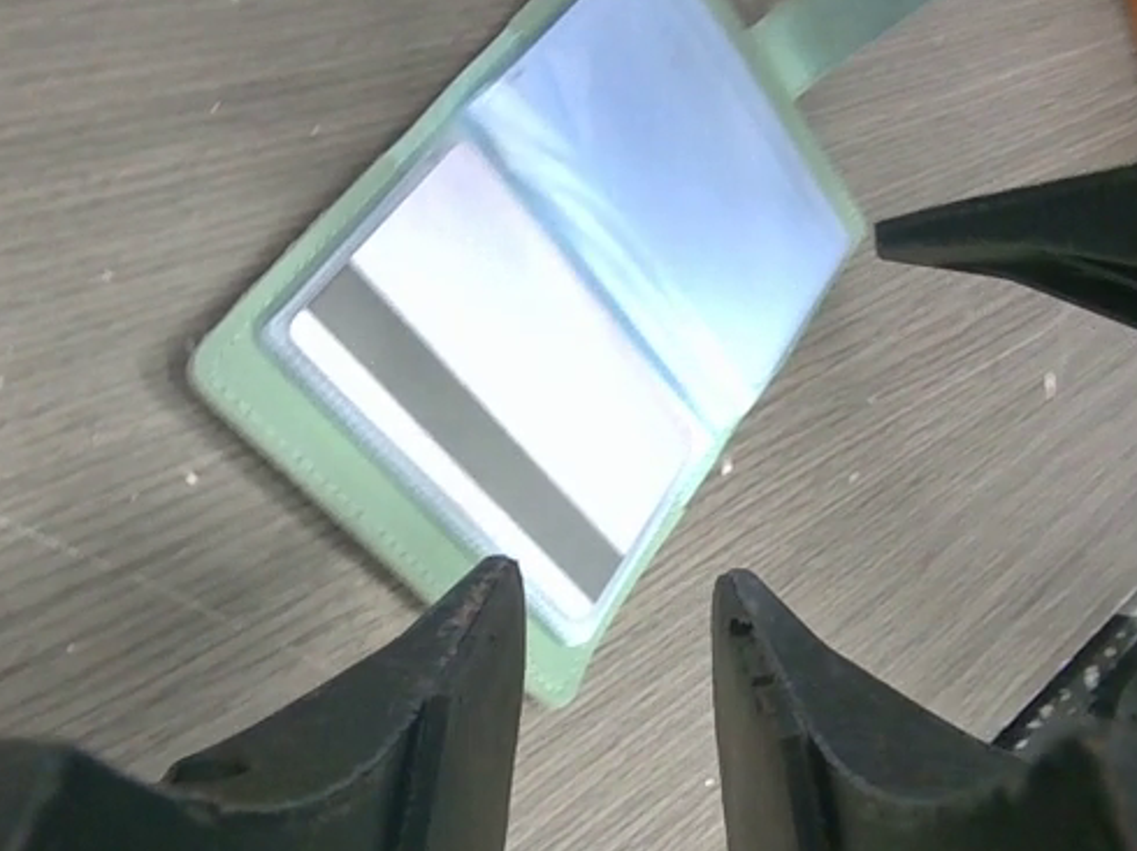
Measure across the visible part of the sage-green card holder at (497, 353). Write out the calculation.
Real size ≈ 10.0 cm
Edges: (453, 82), (773, 371)
Size in the image = sqrt((773 - 453)^2 + (371 - 82)^2) = 431 px
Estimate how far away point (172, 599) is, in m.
0.170
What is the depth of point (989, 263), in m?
0.195
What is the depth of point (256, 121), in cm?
17.8
